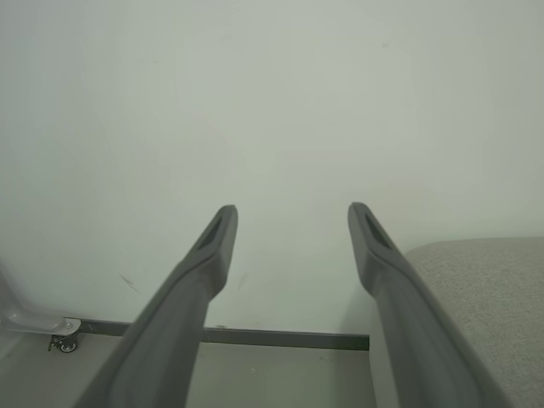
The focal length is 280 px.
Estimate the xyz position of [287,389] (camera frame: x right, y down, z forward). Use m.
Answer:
(0.029, 0.365, 0.550)

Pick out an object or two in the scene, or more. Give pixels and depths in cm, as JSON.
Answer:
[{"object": "grey seat", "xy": [527, 294], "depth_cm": 27.2}, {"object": "small castor", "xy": [63, 339], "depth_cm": 64.9}]

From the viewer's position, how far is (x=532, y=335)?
23.4 centimetres

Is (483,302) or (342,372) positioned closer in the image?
(483,302)

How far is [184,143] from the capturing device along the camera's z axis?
0.451 m

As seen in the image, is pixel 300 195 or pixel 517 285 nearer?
pixel 517 285

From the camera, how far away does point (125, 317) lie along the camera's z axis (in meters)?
0.668

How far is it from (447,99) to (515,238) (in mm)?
227

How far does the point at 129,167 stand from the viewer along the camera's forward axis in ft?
1.594

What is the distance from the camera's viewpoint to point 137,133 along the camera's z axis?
17.90 inches

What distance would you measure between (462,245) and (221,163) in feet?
1.235

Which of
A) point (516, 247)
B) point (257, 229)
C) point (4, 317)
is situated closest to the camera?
point (516, 247)

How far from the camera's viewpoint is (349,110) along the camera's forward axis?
391 mm

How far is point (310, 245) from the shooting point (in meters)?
0.503

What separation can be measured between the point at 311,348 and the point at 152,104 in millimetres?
576

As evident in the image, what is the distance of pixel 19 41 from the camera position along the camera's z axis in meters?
0.413

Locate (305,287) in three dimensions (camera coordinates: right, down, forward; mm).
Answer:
(64, 163, 550)

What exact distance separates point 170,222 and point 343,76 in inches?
15.09
